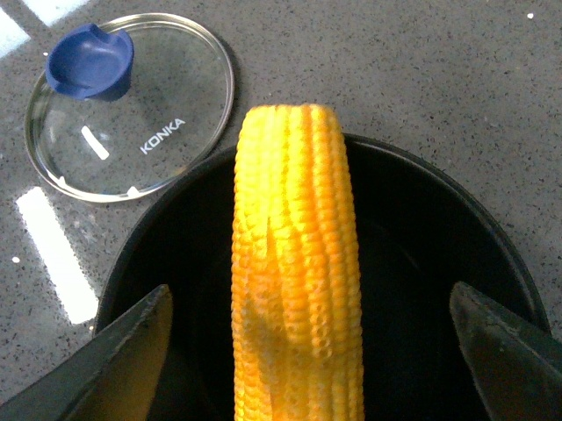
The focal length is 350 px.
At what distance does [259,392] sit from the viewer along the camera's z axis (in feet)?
0.395

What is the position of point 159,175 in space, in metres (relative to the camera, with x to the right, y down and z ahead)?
(-0.085, -0.027, 0.243)

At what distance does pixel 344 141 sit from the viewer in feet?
0.499

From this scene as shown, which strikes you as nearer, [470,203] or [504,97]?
[470,203]

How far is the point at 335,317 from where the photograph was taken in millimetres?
118

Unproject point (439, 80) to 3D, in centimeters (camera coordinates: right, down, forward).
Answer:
(11.1, -9.5, 24.4)

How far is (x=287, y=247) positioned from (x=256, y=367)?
0.143 ft

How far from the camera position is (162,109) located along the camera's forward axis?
0.262 m

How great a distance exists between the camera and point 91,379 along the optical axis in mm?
65

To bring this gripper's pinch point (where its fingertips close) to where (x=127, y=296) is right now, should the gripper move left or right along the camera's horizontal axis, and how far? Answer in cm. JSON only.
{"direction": "left", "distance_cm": 7.3}

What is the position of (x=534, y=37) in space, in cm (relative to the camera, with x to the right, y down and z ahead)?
(17.9, -12.6, 24.5)

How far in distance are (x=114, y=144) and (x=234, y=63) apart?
0.358 feet

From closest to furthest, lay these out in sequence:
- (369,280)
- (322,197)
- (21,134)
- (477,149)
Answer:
(322,197), (369,280), (477,149), (21,134)

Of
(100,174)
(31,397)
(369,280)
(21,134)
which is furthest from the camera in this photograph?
(21,134)

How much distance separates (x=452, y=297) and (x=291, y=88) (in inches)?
7.83

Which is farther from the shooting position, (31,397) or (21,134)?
(21,134)

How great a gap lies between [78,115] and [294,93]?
0.166 m

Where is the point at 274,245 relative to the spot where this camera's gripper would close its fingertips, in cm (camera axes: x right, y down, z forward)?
(-1.0, -1.2, 2.0)

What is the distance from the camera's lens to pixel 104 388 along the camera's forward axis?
68 millimetres

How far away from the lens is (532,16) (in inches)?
9.90

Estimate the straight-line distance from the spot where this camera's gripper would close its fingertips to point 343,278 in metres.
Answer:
0.026

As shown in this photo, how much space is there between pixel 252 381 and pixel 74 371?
69 millimetres

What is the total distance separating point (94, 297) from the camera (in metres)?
0.222

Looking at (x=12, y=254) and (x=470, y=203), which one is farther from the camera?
(x=12, y=254)

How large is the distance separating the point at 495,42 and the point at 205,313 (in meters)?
0.272

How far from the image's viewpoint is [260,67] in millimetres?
266

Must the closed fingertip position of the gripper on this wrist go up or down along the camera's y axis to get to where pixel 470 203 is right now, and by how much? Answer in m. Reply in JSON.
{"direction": "up", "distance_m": 0.027}
